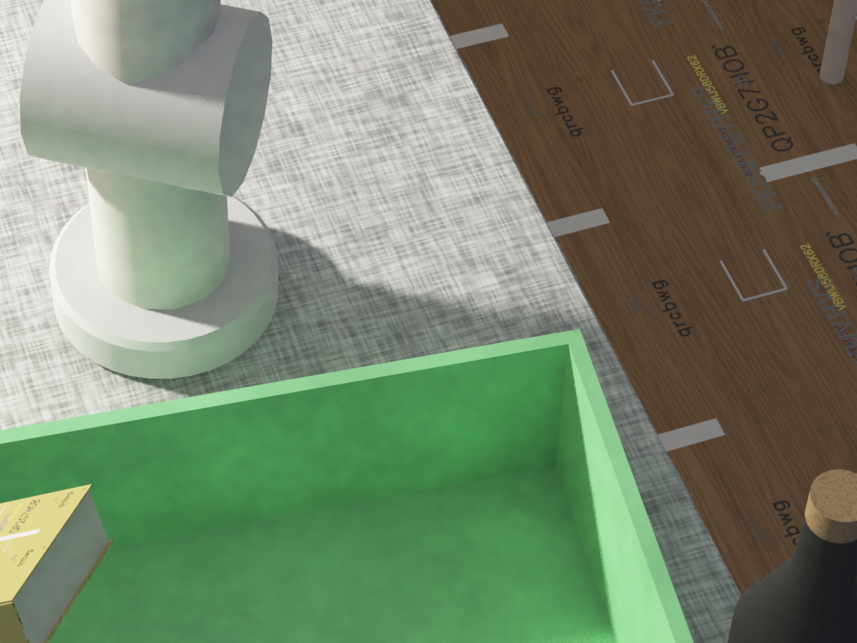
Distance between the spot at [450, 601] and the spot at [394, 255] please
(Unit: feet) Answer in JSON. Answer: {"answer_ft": 0.9}
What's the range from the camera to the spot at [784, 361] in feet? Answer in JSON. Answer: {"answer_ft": 9.0}
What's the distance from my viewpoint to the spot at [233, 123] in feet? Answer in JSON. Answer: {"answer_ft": 4.9}
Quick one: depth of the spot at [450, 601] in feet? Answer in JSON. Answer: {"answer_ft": 4.9}
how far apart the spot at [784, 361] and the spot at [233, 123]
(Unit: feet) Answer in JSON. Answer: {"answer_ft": 4.5}
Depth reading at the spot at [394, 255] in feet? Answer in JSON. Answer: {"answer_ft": 5.5}
